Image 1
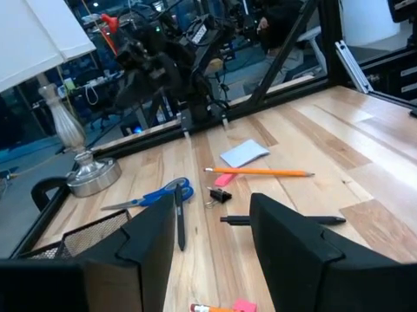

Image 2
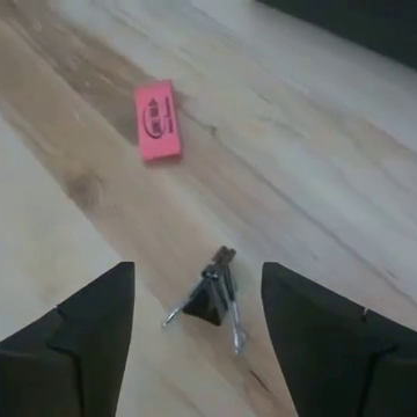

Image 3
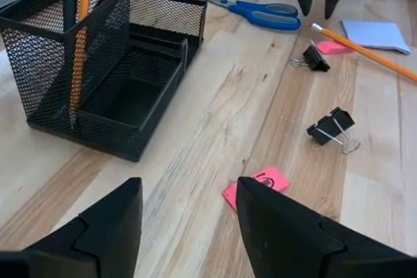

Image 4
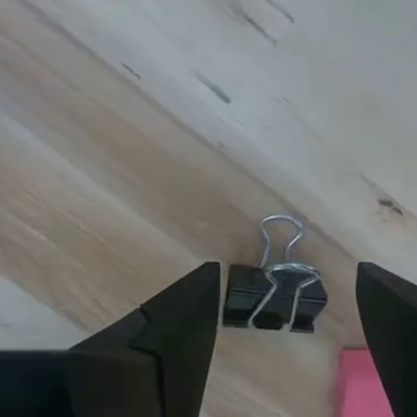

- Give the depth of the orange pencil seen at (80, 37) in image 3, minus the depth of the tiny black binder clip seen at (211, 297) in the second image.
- 2.6 inches.
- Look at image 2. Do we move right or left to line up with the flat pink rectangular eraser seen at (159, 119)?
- Left.
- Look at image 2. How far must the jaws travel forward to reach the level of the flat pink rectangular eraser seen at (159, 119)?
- 4.2 inches.
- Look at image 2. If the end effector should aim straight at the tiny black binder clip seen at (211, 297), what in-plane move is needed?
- Right 0.3 inches / down 0.9 inches.
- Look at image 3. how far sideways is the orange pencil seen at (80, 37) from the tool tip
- Left 2.5 inches.
